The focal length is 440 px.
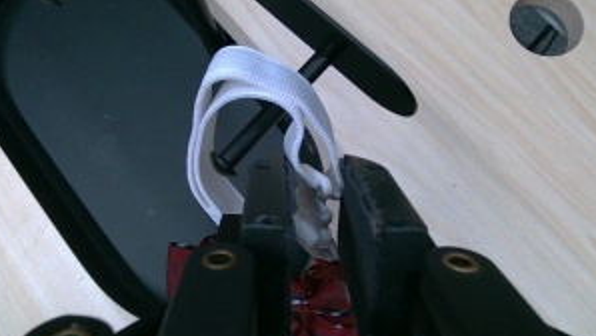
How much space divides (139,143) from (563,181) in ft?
0.900

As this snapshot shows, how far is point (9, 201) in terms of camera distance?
280 millimetres

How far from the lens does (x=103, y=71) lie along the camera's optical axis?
0.966 feet

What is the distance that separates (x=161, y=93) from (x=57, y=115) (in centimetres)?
7.5

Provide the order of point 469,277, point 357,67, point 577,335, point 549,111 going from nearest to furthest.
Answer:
point 469,277 < point 357,67 < point 577,335 < point 549,111

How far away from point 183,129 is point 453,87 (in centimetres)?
18.2

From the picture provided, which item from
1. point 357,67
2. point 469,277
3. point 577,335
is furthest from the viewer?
point 577,335

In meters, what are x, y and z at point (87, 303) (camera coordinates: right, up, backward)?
(-0.134, -0.085, -0.268)

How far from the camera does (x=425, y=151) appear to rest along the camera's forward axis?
11.30 inches

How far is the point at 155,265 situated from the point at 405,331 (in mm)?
228

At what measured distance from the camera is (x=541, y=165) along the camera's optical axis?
285 mm

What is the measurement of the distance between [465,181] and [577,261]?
8.0 cm

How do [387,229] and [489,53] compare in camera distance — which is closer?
[387,229]

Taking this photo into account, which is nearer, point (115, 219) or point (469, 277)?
point (469, 277)

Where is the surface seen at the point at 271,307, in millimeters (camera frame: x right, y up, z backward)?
(-4, -23, -71)

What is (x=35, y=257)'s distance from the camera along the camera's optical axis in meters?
0.274

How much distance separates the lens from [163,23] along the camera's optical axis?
29.9cm

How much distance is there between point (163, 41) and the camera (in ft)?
0.975

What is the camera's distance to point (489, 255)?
0.904ft

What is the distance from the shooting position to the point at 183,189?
0.917 feet

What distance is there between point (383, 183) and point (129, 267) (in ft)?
0.760

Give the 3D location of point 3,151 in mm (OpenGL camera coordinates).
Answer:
(-205, 12, -288)

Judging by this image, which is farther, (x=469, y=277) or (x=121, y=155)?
(x=121, y=155)
